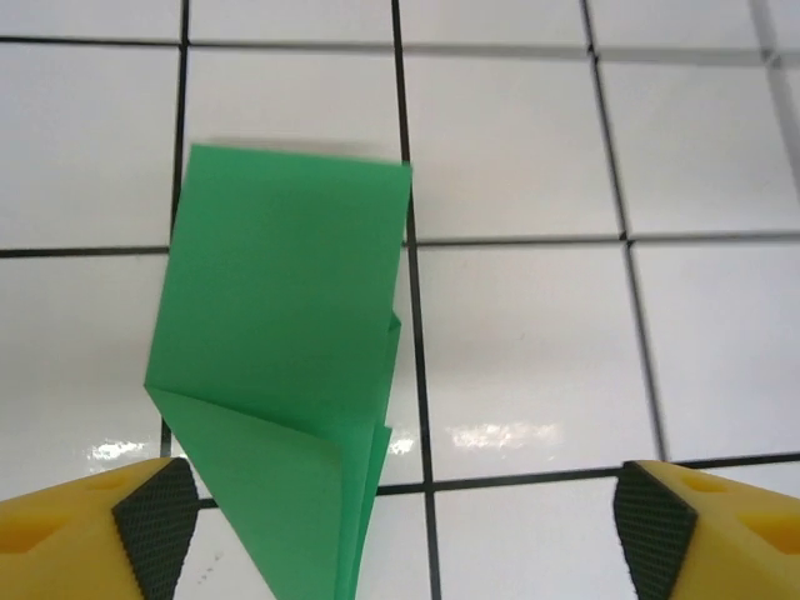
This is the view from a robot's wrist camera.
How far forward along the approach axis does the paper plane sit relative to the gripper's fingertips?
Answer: 94 millimeters
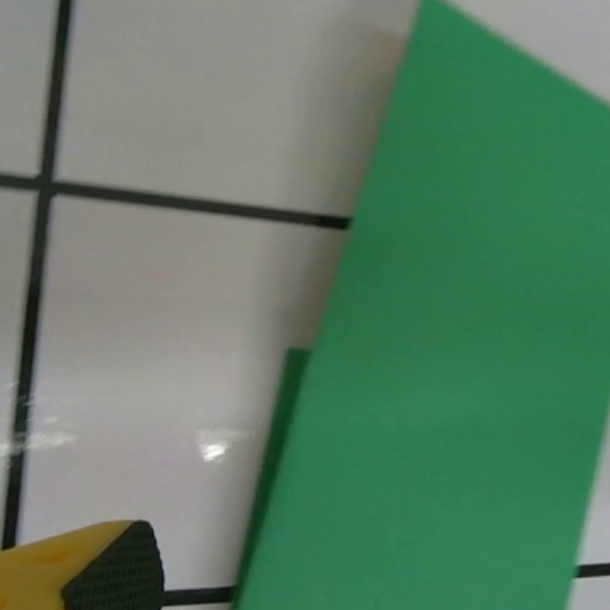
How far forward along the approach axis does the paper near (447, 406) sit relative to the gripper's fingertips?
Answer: 96 millimeters
